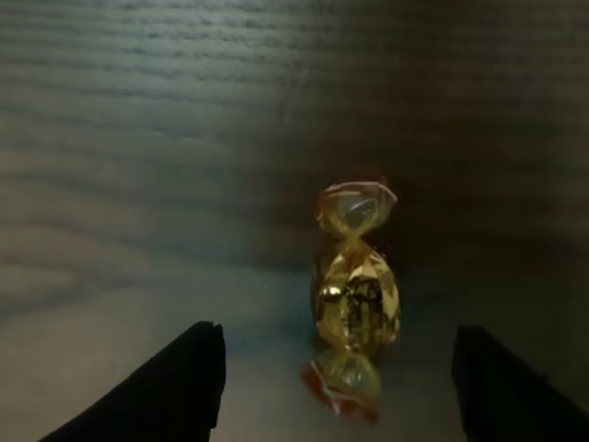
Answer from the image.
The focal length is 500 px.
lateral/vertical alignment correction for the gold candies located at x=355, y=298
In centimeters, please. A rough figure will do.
right by 0 centimeters, then up by 1 centimeter

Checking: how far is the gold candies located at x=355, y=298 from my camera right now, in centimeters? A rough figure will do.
9 centimeters

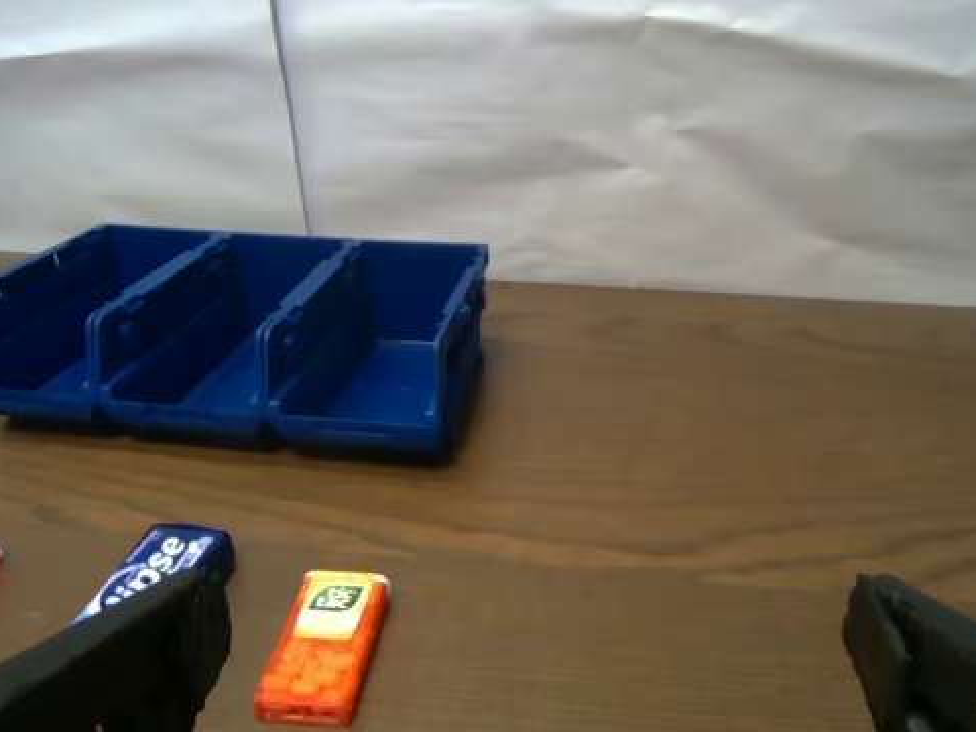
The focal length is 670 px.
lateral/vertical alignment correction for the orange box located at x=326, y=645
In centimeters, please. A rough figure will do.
left by 9 centimeters, then down by 15 centimeters

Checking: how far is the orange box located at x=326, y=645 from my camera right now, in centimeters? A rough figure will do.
26 centimeters

